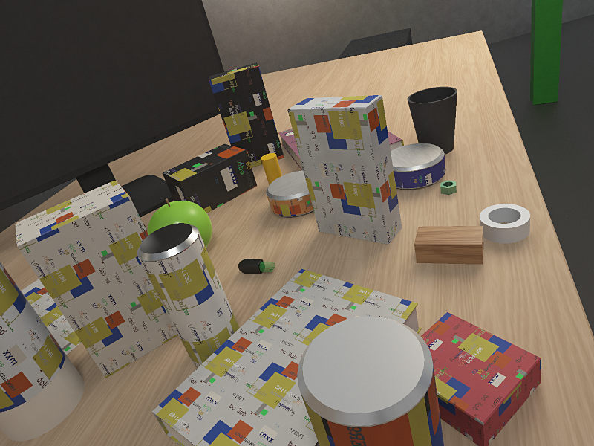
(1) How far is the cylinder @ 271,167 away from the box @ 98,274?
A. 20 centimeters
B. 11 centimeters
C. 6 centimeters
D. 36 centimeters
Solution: D
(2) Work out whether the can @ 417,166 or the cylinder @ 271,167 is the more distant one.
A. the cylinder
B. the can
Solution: A
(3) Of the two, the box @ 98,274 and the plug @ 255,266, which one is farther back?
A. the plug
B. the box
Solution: A
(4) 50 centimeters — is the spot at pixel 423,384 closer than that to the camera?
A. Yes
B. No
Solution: A
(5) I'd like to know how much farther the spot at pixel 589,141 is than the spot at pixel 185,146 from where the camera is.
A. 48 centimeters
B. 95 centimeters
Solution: B
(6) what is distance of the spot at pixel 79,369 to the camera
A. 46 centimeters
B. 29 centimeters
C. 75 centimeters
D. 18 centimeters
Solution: A
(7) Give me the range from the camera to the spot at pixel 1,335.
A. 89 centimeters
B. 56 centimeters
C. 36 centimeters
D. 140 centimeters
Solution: C
